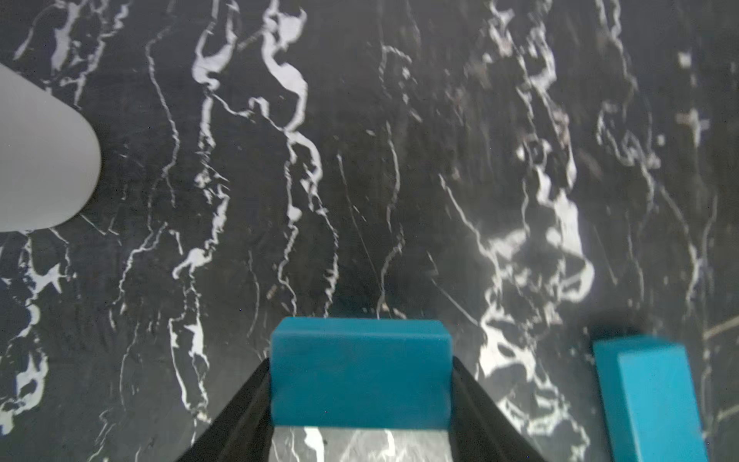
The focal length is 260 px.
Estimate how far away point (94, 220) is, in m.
0.14
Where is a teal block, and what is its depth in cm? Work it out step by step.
Pixel: (358, 372)
Edges: (270, 371), (450, 375)
Size in pixels = √((450 − 270)² + (375 − 371)²) = 180 px
True size ≈ 5.7 cm
Depth = focal length × true size ÷ size in pixels = 260 × 5.7 ÷ 180 = 8.2 cm
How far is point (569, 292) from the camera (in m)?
0.13
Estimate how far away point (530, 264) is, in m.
0.13
